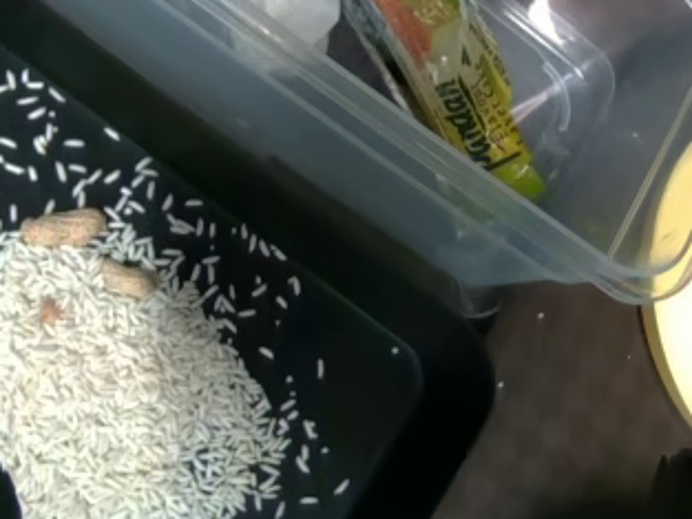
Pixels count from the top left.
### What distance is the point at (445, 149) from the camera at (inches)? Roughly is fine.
roughly 7 in

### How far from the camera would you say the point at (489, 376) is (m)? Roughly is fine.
roughly 0.25 m

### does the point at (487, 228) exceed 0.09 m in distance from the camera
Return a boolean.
true

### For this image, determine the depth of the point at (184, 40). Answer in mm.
roughly 211 mm

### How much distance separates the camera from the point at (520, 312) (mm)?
roughly 297 mm

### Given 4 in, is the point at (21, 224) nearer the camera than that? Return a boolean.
false

